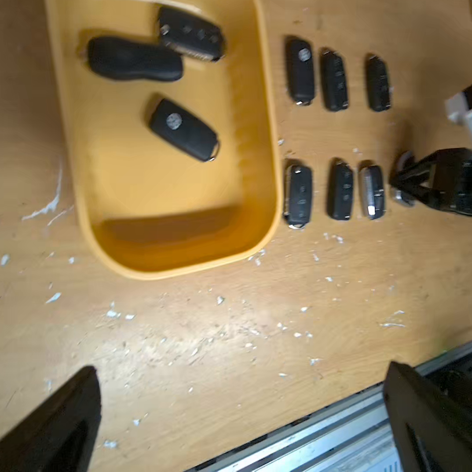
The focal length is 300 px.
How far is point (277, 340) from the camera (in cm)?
35.7
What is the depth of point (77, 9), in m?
0.25
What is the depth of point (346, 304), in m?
0.41
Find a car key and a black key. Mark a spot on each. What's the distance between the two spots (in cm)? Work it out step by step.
Car key: at (174, 122), depth: about 27.7 cm
Black key: at (124, 60), depth: about 25.4 cm
Gap across the image: about 5.8 cm
Depth gap = 27.7 - 25.4 = 2.3 cm
Distance = sqrt(gap across the image^2 + depth gap^2) = sqrt(5.8^2 + 2.3^2) = 6.2 cm
